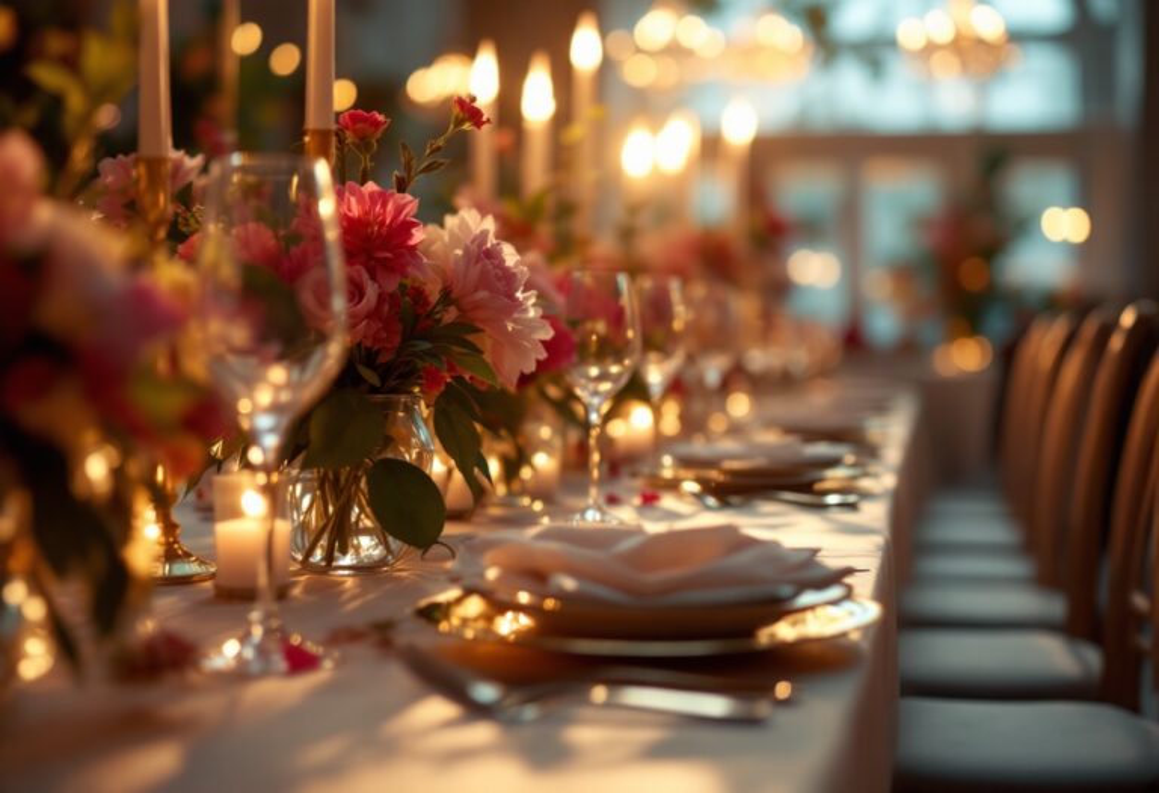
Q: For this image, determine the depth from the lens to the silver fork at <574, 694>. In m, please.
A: 1.30 m
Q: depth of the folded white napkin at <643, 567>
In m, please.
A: 1.45 m
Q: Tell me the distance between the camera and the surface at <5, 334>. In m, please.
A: 1.09 m
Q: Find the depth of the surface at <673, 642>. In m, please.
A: 1.36 m
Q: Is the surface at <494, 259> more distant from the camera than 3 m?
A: no
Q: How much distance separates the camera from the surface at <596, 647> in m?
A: 1.33 m
